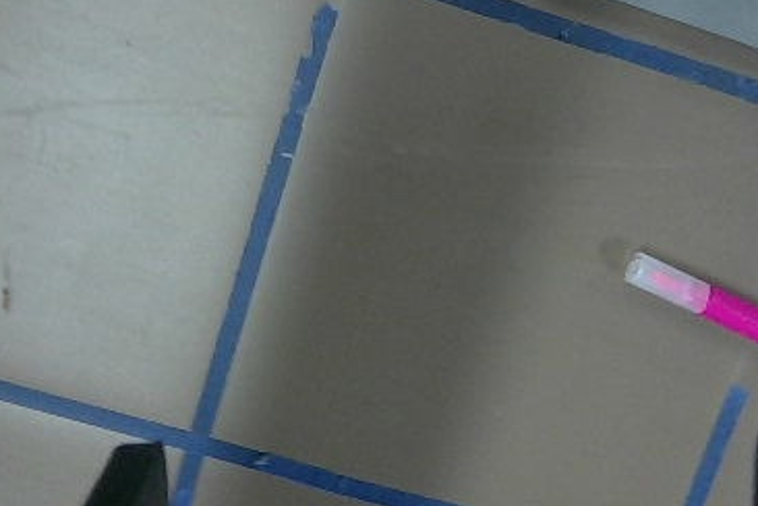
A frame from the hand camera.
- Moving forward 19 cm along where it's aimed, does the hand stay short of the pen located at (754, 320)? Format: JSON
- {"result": true}
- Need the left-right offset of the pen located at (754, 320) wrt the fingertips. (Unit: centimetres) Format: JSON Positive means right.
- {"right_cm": 15.9}
